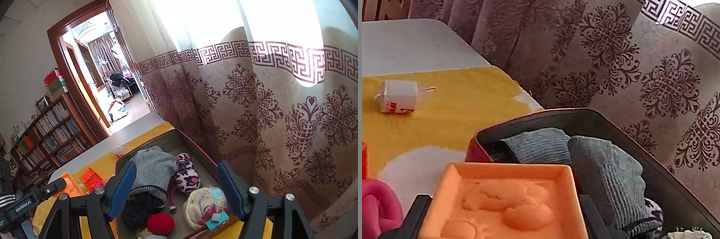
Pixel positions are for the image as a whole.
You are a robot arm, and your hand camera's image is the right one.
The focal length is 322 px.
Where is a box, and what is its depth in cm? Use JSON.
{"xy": [668, 191], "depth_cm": 31.1}
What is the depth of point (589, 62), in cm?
66.2
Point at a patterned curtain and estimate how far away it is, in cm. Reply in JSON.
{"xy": [603, 23], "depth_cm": 61.5}
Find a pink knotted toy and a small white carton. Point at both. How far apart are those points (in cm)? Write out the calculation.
Pink knotted toy: at (373, 211), depth ~ 22.2 cm
Small white carton: at (399, 97), depth ~ 33.7 cm
Offset across the image ~ 9.4 cm
Depth offset = 33.7 - 22.2 = 11.5 cm
Straight-line distance = sqrt(offset across the image**2 + depth offset**2) = sqrt(9.4**2 + 11.5**2) = 14.9 cm
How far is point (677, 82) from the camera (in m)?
0.518
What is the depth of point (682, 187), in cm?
29.8
